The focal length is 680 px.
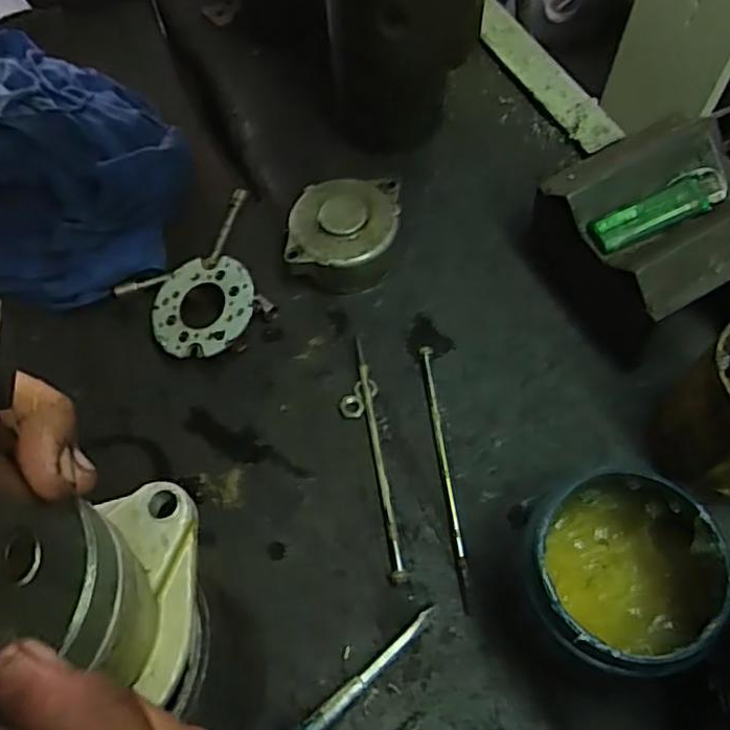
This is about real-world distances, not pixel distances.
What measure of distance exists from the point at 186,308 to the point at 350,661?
25.4 cm

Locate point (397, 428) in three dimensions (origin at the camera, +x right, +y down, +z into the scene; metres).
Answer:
(0.022, 0.041, 0.448)

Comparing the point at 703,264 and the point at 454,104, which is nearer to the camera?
the point at 703,264

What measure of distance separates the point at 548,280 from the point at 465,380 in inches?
4.09

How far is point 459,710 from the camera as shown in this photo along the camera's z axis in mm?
374

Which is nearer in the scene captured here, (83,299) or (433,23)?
(433,23)

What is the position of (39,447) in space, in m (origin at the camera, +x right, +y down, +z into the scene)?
(-0.090, 0.023, 0.190)

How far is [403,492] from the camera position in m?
0.428

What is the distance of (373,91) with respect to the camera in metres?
0.531

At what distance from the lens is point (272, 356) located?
1.578ft

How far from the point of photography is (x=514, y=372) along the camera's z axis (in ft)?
1.508

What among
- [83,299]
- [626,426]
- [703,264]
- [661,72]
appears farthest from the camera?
[661,72]

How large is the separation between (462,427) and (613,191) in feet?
0.577

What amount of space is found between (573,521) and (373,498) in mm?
121

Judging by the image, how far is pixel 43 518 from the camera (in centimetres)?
19.5

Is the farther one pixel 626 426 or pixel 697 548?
pixel 626 426

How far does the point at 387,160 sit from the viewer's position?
1.802ft

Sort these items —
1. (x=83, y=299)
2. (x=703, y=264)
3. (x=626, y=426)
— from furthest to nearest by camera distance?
1. (x=83, y=299)
2. (x=626, y=426)
3. (x=703, y=264)

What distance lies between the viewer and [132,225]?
513 mm

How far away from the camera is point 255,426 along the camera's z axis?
0.455 meters

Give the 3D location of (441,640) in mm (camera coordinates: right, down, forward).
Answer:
(44, 157, 390)

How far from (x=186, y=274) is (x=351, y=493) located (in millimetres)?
193

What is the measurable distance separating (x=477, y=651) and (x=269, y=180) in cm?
38.7
